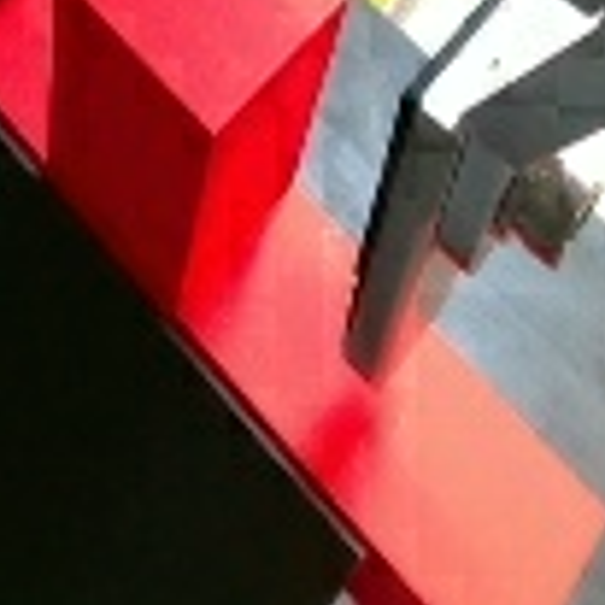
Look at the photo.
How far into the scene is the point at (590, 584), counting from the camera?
0.385 meters
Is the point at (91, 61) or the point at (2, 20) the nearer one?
the point at (91, 61)
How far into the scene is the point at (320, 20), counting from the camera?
0.130 meters
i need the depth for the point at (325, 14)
0.130 meters
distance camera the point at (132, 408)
0.139 meters
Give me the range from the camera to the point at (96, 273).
0.142 meters
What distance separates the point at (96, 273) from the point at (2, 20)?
0.041 meters
